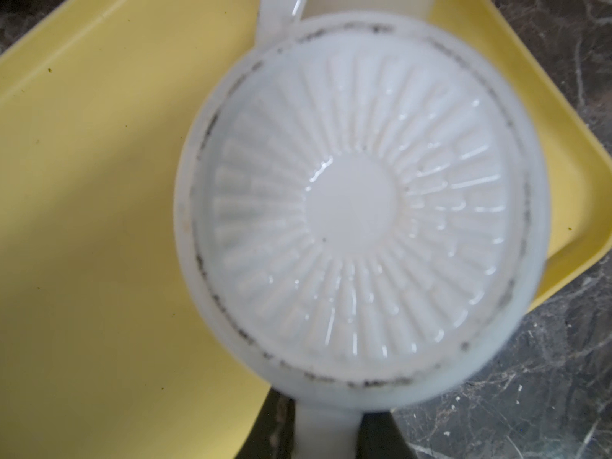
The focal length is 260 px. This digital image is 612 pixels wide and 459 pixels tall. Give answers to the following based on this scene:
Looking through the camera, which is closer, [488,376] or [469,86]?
[469,86]

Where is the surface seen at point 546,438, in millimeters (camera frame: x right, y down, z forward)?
(128, 104, 128)

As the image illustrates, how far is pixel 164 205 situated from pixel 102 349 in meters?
0.085

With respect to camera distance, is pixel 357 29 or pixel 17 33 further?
pixel 17 33

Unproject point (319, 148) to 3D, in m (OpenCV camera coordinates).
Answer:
(0.004, -0.020, 0.069)

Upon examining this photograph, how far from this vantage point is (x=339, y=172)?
68mm

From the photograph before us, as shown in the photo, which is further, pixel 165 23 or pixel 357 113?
pixel 165 23

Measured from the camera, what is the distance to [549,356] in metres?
0.129

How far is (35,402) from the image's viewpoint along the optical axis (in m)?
0.160

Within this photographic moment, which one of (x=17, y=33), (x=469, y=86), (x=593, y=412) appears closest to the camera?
(x=469, y=86)

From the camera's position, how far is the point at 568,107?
0.118 metres

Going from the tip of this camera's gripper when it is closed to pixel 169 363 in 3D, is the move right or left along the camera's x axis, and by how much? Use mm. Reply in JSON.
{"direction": "left", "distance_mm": 82}

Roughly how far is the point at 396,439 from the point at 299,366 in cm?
2.8

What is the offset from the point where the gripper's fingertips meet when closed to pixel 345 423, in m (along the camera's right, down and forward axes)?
(0.004, -0.006, -0.031)

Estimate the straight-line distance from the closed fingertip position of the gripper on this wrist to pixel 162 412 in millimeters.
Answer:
113

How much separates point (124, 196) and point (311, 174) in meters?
0.139

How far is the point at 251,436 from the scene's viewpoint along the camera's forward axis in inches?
2.50

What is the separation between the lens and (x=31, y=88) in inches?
6.55

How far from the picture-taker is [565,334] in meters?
0.128

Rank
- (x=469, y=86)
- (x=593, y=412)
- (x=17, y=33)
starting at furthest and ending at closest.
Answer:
(x=17, y=33) → (x=593, y=412) → (x=469, y=86)

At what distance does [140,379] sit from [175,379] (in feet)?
0.067

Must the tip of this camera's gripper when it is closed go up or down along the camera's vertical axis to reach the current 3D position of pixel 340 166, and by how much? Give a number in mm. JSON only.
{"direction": "up", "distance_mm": 67}

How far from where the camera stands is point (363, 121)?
66mm

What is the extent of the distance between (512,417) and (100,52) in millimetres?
304

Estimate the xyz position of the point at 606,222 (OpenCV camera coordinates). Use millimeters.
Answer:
(148, -3, 116)

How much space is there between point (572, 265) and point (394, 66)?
0.133m

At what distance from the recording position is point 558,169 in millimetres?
127
